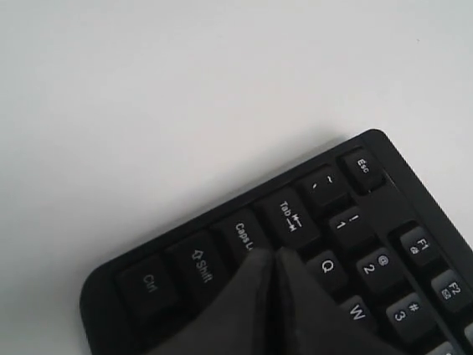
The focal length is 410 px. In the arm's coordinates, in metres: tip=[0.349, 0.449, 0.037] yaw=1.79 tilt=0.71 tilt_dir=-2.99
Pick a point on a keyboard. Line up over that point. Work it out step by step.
Keyboard: pixel (363, 223)
Going straight down, the gripper lands at: (261, 310)
Gap right in the image ≈ 0.039 m
Gap up in the image ≈ 0.032 m
Image right, in the arm's axes = (cos(yaw), sin(yaw)) = (cos(1.79), sin(1.79)) = (-0.217, 0.976)
Image up, in the arm's axes = (-sin(yaw), cos(yaw)) = (-0.976, -0.217)
Move = gap right × image right + gap up × image up = 0.039 × (-0.217, 0.976) + 0.032 × (-0.976, -0.217) = (-0.040, 0.031) m
Goal = tip + move = (0.349, 0.449) + (-0.040, 0.031) = (0.309, 0.480) m
Length of the move = √((-0.040)² + 0.031²) = 0.051 m
Lined up already (within 0.02 m)? 0.051 ≥ 0.02, so no
